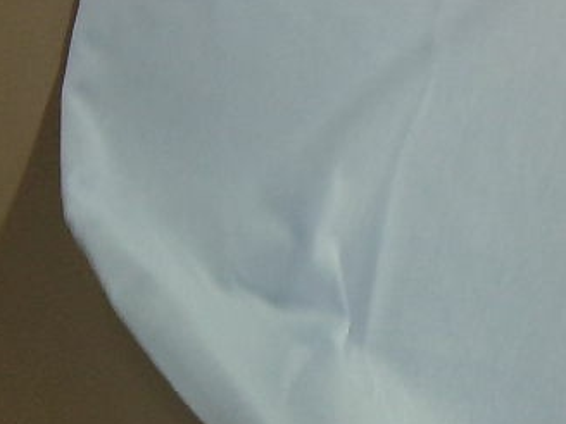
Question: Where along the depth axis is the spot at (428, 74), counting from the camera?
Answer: 34.1 cm.

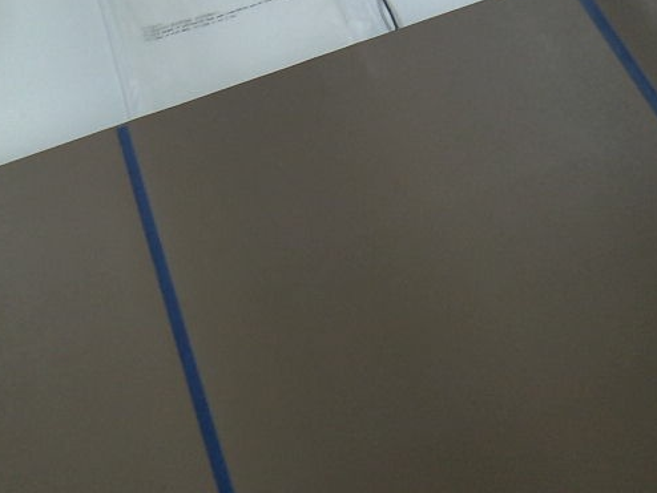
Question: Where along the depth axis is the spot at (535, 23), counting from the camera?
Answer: 51.5 cm.

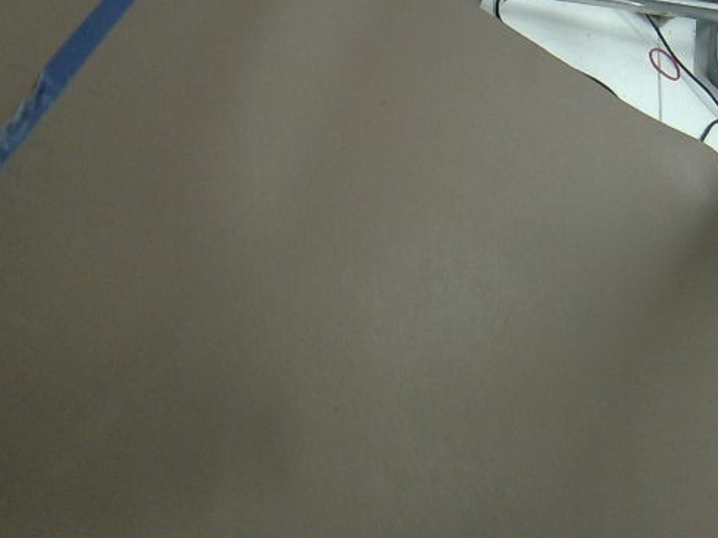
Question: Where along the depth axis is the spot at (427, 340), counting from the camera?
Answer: 27.9 cm.

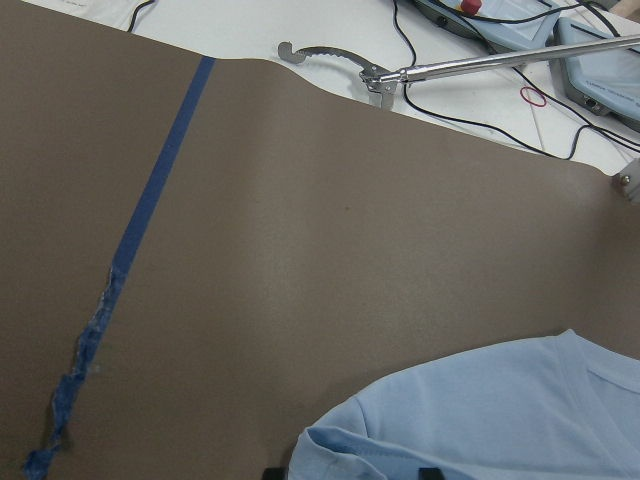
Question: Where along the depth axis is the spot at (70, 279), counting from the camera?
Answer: 23.4 cm.

